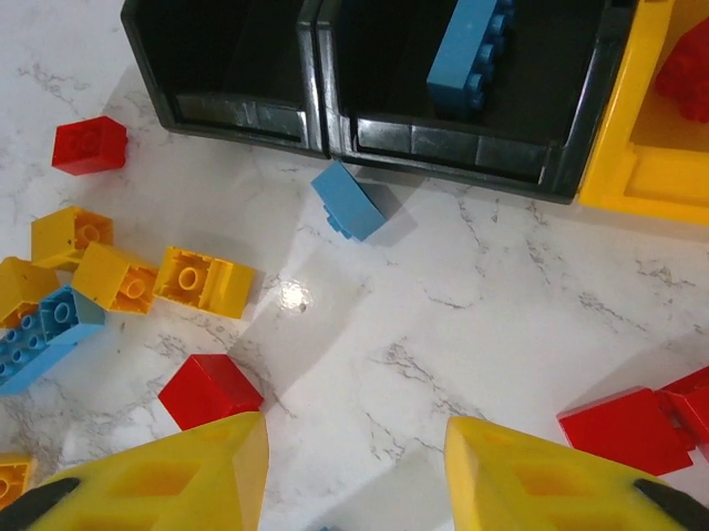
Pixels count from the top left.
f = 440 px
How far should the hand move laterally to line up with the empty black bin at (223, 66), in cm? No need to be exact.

About 9 cm left.

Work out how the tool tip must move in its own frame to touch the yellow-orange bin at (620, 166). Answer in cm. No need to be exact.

Shift 10 cm right, 4 cm up and 10 cm forward.

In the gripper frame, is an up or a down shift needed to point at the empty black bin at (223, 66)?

To aim directly at the empty black bin at (223, 66), the end effector must shift, in its own frame, up.

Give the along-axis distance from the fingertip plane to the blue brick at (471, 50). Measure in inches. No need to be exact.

Estimated 6 in.

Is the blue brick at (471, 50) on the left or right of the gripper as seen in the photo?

Right, I think.

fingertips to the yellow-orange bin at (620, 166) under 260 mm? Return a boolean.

true

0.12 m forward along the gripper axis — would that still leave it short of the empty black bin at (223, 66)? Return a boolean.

true

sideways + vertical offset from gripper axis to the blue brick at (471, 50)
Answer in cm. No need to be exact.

The in-plane displacement from the gripper axis to the blue brick at (471, 50) amounts to 5 cm right and 8 cm up.

